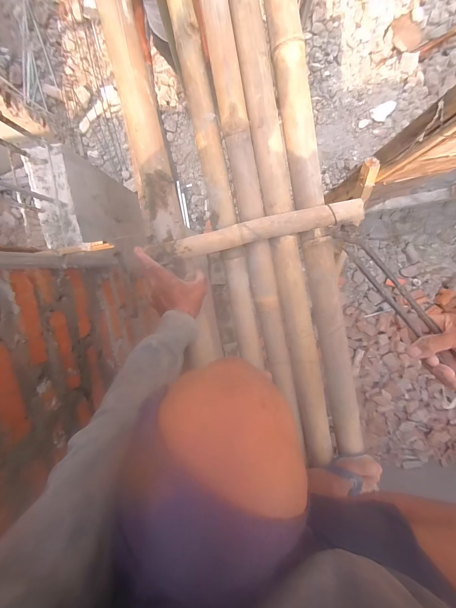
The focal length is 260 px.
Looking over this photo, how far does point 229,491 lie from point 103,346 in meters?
0.56

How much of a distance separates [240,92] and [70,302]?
500 mm

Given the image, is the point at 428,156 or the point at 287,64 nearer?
the point at 287,64

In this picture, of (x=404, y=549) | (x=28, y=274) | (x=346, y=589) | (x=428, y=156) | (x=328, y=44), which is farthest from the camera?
(x=328, y=44)

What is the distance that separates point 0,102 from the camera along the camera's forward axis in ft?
5.38

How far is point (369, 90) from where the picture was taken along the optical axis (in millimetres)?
2118

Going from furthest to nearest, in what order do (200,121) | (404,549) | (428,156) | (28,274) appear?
(428,156) → (200,121) → (28,274) → (404,549)

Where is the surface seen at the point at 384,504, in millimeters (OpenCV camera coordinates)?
(201, 257, 338)

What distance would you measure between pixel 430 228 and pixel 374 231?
45.8 cm

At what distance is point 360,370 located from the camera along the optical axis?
7.583ft

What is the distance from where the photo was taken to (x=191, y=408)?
0.16 meters

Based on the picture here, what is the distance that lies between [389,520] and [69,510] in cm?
35.6

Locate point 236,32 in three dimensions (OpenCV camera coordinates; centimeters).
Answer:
(1.5, -46.9, 45.7)

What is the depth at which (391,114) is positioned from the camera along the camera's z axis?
6.942ft

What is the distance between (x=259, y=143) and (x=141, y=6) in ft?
5.60

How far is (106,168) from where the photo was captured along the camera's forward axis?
2247mm

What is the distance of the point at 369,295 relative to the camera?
2302mm

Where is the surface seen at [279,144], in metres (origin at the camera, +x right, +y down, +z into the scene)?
(0.095, -0.293, 0.483)

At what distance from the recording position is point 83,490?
21.8 centimetres

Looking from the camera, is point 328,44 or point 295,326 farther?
point 328,44

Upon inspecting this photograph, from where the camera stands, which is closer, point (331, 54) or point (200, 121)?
point (200, 121)

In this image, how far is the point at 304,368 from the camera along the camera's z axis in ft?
1.81

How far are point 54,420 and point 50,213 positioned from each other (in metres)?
0.44
